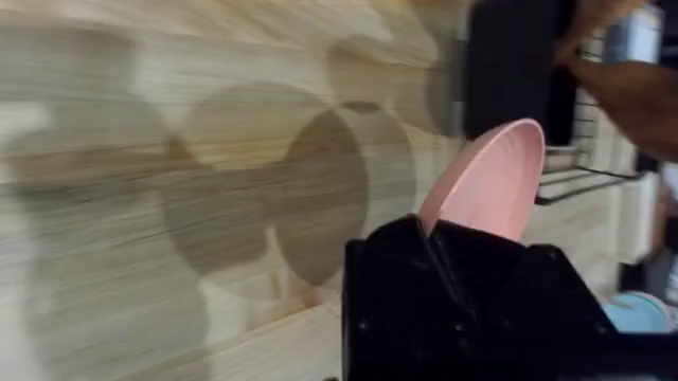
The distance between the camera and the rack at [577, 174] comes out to 75.5 cm.
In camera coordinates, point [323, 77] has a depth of 34.0 cm.
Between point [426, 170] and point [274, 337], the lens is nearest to point [274, 337].
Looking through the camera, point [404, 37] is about 40.0 cm away.
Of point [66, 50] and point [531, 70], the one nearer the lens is point [66, 50].
